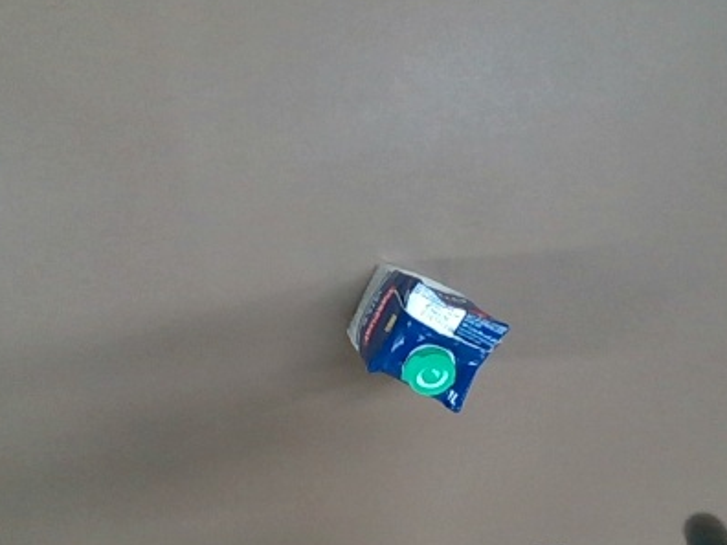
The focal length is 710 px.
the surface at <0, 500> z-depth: 66.1cm
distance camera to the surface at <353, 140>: 62.5cm
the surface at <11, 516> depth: 66.3cm
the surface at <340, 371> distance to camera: 64.9cm
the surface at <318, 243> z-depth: 63.5cm
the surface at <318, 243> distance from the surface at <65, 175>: 23.0cm
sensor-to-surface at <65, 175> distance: 62.7cm
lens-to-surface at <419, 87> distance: 62.0cm
